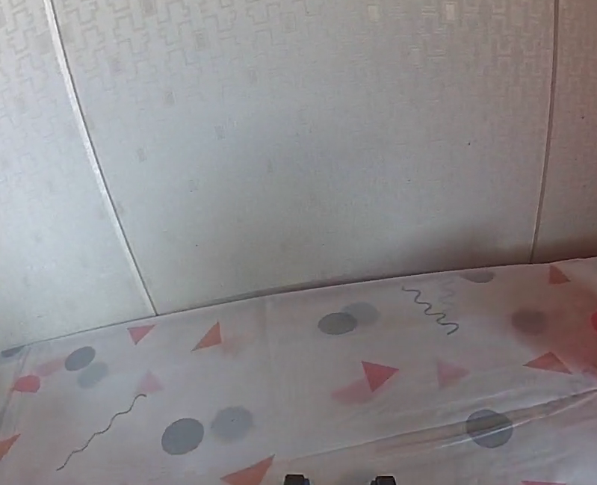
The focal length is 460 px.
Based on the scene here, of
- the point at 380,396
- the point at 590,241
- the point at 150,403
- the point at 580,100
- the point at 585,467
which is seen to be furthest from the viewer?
the point at 590,241

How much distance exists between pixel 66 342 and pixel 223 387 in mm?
187

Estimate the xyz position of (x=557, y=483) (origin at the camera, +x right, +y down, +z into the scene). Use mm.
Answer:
(152, 132, 209)

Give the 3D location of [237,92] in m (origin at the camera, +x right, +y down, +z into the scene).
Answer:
(-0.046, -0.117, 0.338)

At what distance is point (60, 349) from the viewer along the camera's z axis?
387mm

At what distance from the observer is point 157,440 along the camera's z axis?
0.929 feet

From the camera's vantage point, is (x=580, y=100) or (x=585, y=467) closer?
(x=585, y=467)

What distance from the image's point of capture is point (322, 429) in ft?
0.90

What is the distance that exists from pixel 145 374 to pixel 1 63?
28.0 cm

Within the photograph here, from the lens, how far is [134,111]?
1.080 feet

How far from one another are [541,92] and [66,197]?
417 mm

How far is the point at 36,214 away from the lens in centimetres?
34.9

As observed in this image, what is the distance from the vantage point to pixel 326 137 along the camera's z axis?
367 millimetres

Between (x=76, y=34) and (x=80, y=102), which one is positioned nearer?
(x=76, y=34)

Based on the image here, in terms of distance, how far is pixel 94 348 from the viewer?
14.97 inches

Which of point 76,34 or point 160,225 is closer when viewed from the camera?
point 76,34

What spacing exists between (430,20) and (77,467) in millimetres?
424

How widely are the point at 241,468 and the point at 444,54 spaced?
344 millimetres

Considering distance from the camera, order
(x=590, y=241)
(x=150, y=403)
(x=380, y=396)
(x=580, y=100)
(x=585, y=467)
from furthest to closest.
1. (x=590, y=241)
2. (x=580, y=100)
3. (x=150, y=403)
4. (x=380, y=396)
5. (x=585, y=467)

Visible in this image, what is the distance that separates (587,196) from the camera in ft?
1.40

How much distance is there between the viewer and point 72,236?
0.37 meters

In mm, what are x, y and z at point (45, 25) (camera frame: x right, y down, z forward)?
(-186, -176, 280)

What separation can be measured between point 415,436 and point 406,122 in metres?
0.25
